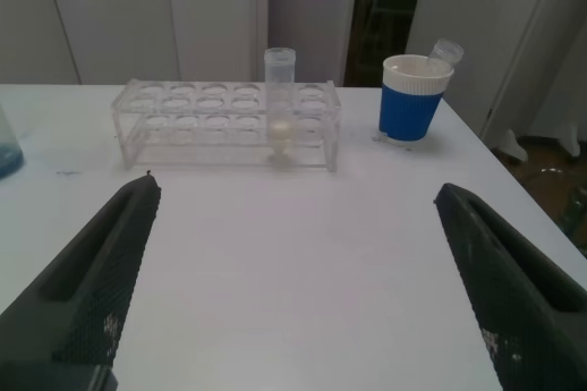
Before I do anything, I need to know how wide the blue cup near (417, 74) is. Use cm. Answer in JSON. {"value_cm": 6.3}
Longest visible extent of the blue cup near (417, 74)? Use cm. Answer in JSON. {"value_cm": 10.2}
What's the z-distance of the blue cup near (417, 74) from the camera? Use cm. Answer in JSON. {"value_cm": 43.7}
